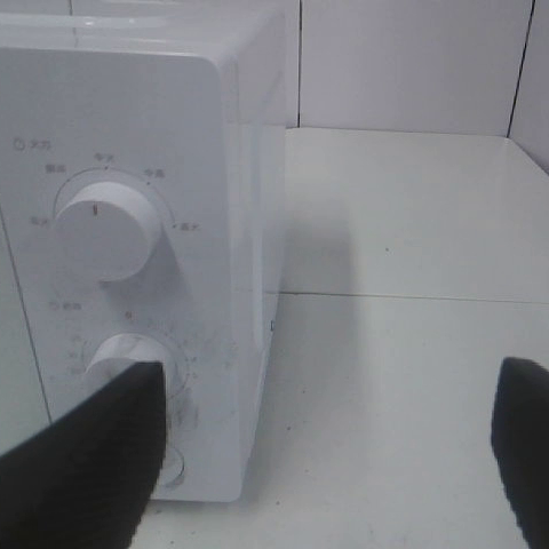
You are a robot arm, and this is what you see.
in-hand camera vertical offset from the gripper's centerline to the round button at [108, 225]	0.3 cm up.
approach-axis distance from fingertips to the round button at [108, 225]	11.0 cm.
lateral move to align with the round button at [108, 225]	8.3 cm left.
